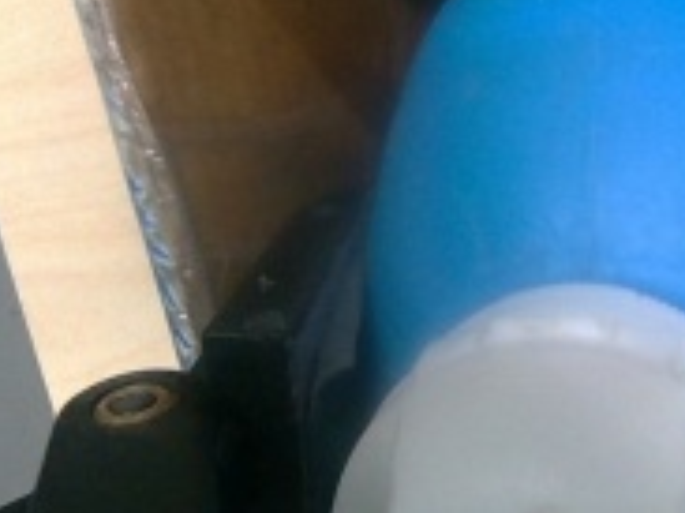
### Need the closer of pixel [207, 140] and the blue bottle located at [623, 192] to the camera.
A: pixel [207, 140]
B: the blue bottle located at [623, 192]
B

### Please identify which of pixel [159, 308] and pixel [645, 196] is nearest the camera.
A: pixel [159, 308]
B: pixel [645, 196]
B

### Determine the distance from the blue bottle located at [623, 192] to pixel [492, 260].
1.4 centimetres

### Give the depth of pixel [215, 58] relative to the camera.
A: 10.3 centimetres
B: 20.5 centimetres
A

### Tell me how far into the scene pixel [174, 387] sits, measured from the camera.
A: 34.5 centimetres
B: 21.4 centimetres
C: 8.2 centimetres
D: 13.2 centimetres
C

